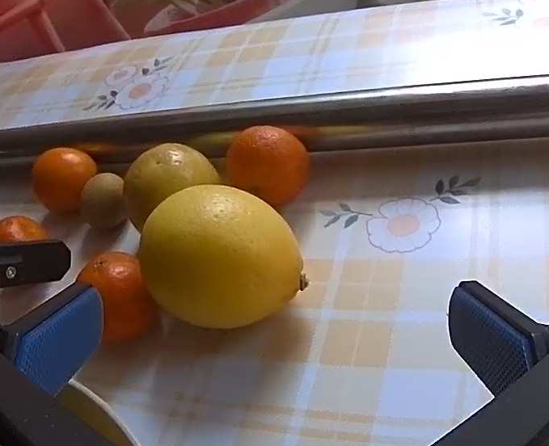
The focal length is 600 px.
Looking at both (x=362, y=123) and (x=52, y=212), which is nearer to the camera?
(x=362, y=123)

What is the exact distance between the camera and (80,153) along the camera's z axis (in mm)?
320

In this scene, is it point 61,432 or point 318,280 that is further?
point 318,280

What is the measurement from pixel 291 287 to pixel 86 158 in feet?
0.515

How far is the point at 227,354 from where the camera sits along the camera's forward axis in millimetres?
235

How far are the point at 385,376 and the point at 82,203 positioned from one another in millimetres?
182

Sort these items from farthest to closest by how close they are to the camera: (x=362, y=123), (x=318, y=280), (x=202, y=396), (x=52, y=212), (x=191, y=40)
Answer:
(x=191, y=40)
(x=52, y=212)
(x=362, y=123)
(x=318, y=280)
(x=202, y=396)

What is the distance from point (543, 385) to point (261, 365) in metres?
0.159

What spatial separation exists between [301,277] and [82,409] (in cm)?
9.5

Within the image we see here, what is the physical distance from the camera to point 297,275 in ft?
0.731

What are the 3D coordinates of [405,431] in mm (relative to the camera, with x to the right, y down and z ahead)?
(43, 70, 190)

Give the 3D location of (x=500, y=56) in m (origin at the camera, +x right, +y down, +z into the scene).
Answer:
(0.124, -0.089, 0.305)

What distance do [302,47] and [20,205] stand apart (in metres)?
0.206

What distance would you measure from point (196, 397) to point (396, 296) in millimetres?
86

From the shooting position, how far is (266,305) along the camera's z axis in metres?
0.219

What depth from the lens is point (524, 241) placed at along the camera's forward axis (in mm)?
223

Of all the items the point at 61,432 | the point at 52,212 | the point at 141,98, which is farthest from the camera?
the point at 141,98

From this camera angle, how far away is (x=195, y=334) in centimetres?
24.7

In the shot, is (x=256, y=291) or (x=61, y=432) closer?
(x=61, y=432)

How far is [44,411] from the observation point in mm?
69

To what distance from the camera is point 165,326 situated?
254mm

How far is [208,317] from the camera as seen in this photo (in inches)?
8.68

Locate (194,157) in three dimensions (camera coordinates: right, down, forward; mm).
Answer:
(-36, -29, 268)
